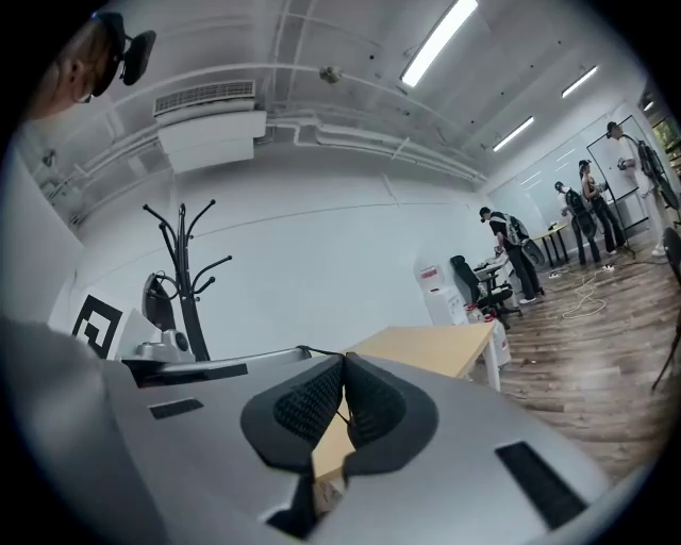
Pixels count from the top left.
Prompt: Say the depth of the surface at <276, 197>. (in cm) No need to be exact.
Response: 166 centimetres

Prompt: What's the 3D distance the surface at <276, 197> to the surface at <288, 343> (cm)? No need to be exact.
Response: 155 centimetres

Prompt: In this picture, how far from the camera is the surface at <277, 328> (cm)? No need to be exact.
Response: 132 centimetres

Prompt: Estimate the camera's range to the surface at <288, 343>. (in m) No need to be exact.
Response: 1.31 metres

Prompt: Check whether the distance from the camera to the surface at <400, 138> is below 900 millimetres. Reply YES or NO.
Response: NO

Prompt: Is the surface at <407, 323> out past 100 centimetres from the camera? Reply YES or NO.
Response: YES

